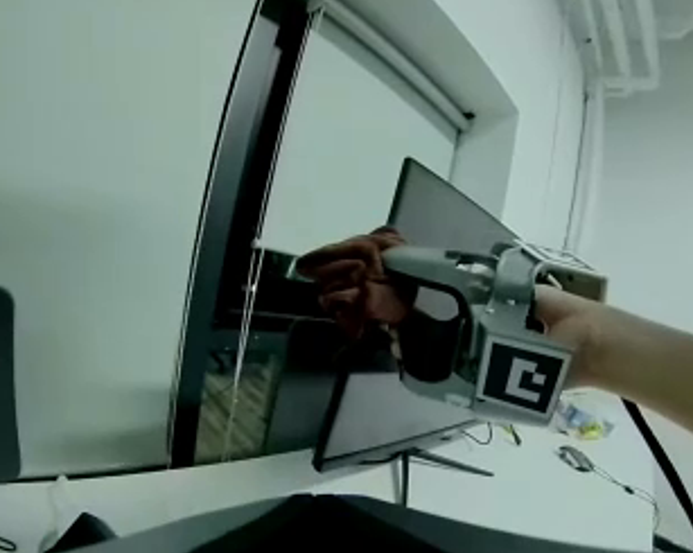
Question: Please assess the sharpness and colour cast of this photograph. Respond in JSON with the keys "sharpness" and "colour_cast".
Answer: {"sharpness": "soft", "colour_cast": "slightly green"}

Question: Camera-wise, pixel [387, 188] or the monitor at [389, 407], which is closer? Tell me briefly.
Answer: The monitor at [389, 407] is in front.

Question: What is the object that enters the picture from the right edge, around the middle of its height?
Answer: It is a person's bare forearm.

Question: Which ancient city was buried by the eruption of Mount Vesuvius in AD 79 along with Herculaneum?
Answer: Pompeii

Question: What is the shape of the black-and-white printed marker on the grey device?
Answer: Square

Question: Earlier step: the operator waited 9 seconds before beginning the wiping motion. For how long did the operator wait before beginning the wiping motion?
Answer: 9 seconds

